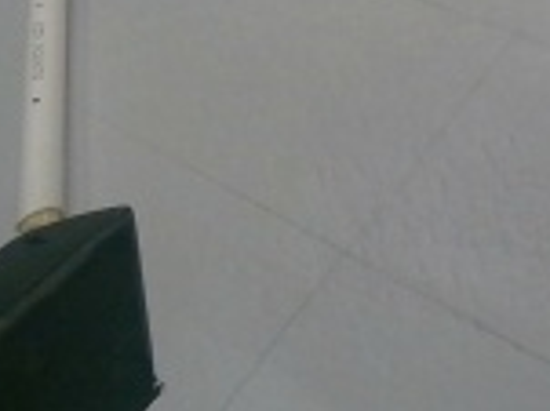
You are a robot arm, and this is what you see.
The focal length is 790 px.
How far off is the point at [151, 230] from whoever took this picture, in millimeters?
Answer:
244 mm.
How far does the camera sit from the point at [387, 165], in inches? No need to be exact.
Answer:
9 in.
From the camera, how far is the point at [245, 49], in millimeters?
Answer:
276 mm.
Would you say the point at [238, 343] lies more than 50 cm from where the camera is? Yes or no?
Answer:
No.
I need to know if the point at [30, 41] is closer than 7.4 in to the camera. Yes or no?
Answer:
No.
